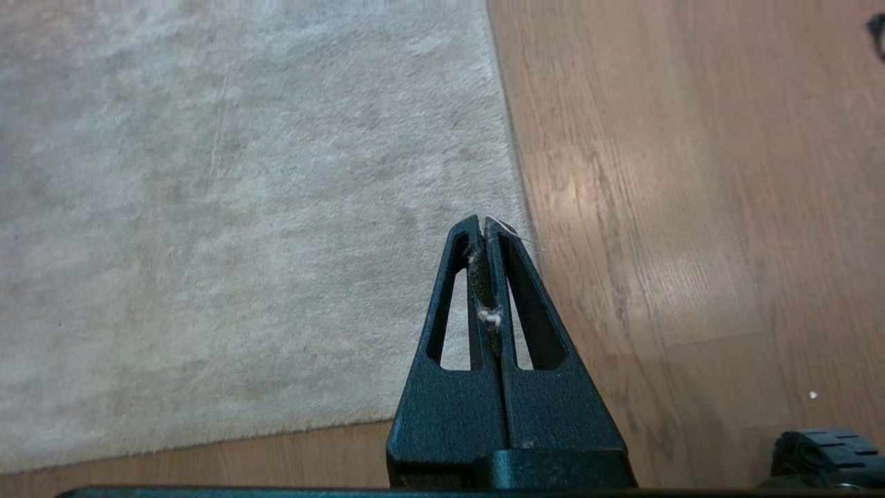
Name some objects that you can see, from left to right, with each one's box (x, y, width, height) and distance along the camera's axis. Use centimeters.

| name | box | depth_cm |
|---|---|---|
| beige rug | [0, 2, 528, 470] | 70.2 |
| black plastic object | [762, 429, 123, 60] | 46.5 |

